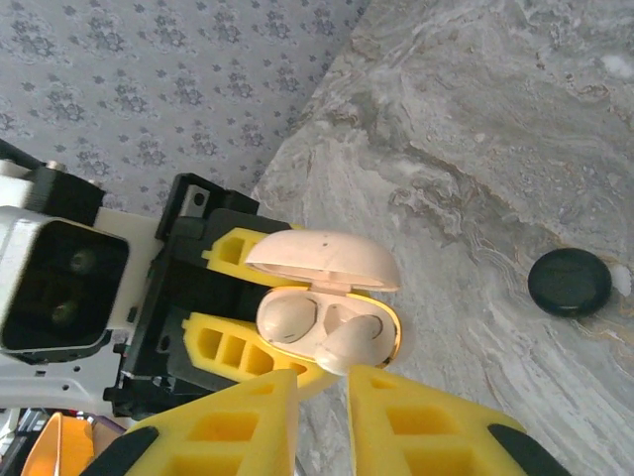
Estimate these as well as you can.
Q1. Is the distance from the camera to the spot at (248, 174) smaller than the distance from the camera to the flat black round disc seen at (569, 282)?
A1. No

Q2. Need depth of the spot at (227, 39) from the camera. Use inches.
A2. About 24.0 inches

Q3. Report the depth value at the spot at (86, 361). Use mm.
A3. About 379 millimetres

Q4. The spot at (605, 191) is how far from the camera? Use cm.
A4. About 28.0 centimetres

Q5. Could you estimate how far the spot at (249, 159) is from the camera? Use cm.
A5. About 70.2 centimetres

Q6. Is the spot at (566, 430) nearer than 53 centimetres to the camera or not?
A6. Yes

